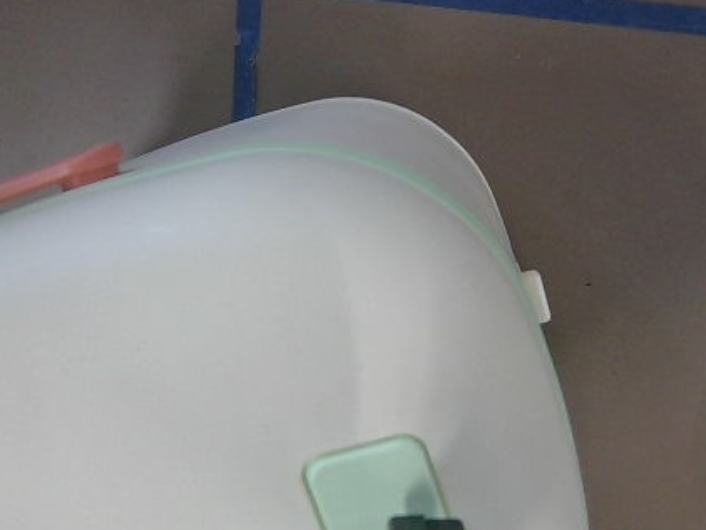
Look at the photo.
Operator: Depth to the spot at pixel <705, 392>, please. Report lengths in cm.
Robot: The spot at pixel <705, 392> sits about 33.6 cm away.
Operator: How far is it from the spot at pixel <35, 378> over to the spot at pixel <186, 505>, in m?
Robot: ~0.040 m
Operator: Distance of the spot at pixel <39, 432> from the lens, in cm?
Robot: It's about 16.1 cm away.
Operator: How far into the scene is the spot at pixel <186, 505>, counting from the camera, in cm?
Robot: The depth is 16.1 cm.
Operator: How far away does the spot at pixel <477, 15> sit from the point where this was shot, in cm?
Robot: Approximately 29.7 cm.
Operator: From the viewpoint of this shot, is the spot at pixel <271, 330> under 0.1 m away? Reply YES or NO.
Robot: NO.
